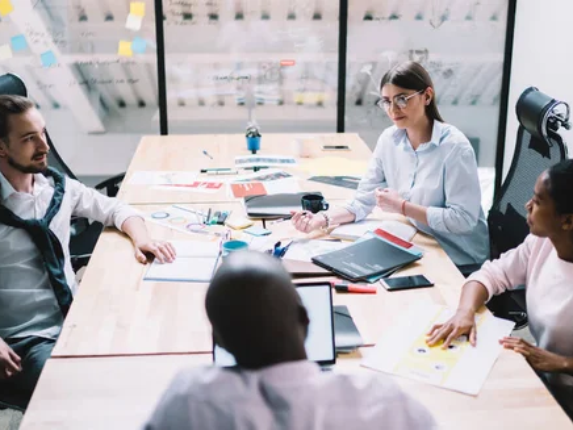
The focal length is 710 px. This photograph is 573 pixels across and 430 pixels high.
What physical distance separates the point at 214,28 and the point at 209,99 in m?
0.44

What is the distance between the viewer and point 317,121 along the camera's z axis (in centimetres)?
459

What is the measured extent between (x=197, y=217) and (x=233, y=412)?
5.50ft

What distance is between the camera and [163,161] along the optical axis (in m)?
3.35

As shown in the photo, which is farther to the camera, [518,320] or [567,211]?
[518,320]

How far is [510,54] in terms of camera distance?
454 cm

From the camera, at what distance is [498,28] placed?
451 centimetres

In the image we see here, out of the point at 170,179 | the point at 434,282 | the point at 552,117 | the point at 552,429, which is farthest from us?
the point at 170,179

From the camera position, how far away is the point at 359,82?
452cm

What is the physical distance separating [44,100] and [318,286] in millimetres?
3393

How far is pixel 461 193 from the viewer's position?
7.76 feet

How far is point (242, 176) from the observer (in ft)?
10.0

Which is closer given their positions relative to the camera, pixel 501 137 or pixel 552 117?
pixel 552 117

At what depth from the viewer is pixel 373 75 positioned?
4511 mm

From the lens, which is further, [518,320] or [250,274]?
[518,320]

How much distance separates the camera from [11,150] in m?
2.06

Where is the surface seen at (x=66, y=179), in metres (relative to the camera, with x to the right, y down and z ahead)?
(-0.72, -0.12, 2.33)

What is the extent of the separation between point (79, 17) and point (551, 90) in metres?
2.79

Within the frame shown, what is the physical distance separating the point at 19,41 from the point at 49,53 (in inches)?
7.1

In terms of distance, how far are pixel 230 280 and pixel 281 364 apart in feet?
0.41

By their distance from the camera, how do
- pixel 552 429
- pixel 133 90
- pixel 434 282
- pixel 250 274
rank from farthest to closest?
pixel 133 90, pixel 434 282, pixel 552 429, pixel 250 274

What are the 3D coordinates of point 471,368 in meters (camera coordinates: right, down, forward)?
(0.39, 0.32, 1.48)

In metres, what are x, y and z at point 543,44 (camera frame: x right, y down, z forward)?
(1.50, -1.00, 4.14)
